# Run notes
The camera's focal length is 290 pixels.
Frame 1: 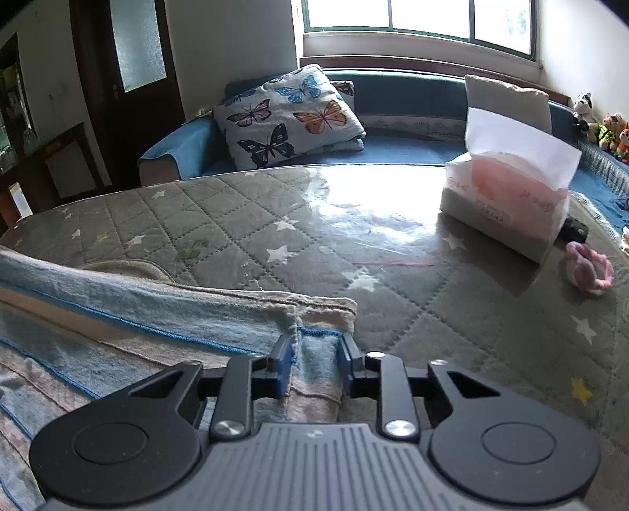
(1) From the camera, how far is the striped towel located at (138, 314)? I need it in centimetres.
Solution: 17.4 cm
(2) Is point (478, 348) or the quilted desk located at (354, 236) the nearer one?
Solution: point (478, 348)
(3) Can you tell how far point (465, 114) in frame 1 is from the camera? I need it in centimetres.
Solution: 134.5 cm
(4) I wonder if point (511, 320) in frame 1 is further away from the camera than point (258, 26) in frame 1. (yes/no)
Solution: no
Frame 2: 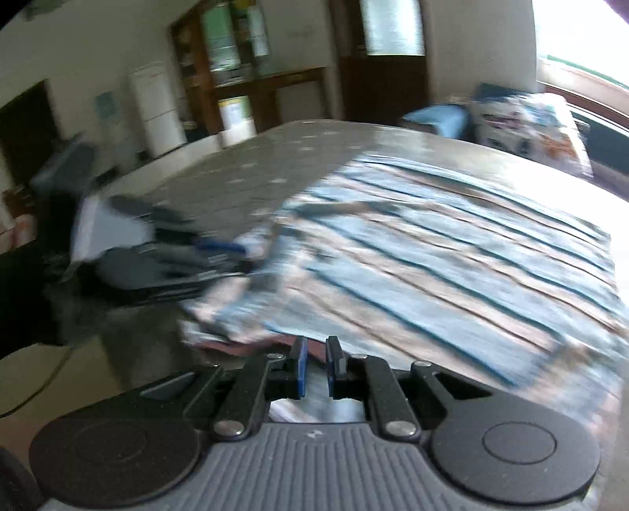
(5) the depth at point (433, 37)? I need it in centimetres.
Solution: 137.8 cm
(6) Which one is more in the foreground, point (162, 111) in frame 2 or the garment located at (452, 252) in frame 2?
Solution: the garment located at (452, 252) in frame 2
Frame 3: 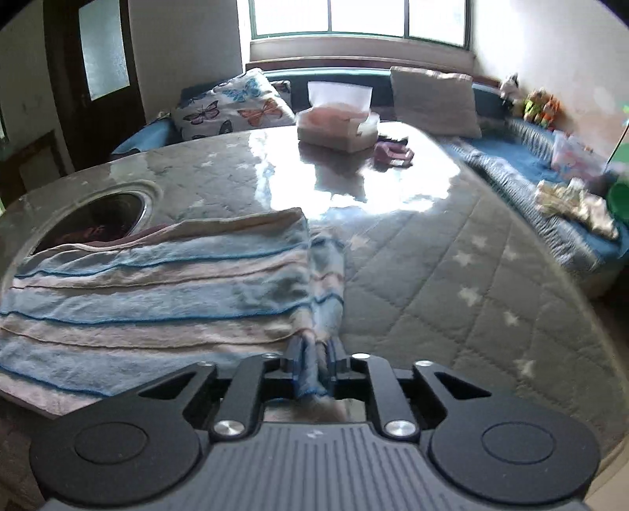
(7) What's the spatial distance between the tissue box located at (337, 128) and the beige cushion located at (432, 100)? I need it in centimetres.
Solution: 158.7 cm
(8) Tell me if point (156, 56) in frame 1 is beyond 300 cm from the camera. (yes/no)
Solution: no
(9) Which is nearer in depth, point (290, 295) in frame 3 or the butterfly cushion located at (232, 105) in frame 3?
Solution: point (290, 295) in frame 3
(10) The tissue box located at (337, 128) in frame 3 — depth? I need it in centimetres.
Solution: 43.0 cm
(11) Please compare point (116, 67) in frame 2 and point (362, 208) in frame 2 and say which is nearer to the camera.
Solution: point (362, 208) in frame 2
